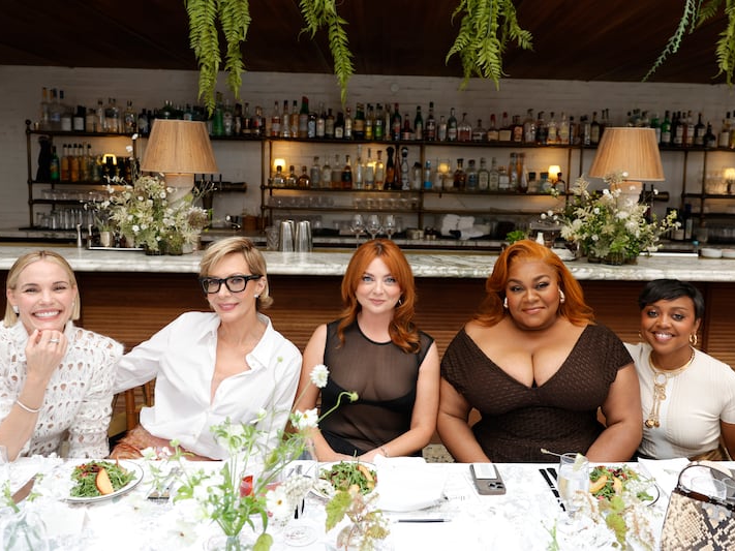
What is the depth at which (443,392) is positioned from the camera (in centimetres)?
239

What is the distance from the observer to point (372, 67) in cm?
618

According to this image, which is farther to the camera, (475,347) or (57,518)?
(475,347)

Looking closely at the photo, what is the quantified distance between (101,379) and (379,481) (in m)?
1.03

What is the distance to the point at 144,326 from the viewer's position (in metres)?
3.45

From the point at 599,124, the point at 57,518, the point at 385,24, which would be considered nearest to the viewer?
the point at 57,518

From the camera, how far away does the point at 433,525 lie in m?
1.49

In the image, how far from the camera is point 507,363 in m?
2.29

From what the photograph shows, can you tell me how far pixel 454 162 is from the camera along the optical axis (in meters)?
6.76

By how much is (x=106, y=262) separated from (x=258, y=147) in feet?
12.0

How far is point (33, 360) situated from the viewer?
73.5 inches

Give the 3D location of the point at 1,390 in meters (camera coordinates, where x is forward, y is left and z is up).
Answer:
(1.98, 1.09, -0.34)

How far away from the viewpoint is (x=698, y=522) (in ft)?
4.02

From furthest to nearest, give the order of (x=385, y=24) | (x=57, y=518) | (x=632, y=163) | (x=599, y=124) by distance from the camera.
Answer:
(x=599, y=124) → (x=385, y=24) → (x=632, y=163) → (x=57, y=518)

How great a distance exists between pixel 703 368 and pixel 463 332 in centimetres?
81

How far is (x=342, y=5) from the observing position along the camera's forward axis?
3.86m

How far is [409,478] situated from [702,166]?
6377 millimetres

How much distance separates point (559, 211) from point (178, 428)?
2.42 meters

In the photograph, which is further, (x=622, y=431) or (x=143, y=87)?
(x=143, y=87)

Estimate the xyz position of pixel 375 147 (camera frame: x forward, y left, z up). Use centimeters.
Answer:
(662, -8, 127)

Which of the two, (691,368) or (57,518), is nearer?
(57,518)

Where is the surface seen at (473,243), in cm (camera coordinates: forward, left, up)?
(615, -98, 29)

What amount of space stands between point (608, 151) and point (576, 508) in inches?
106
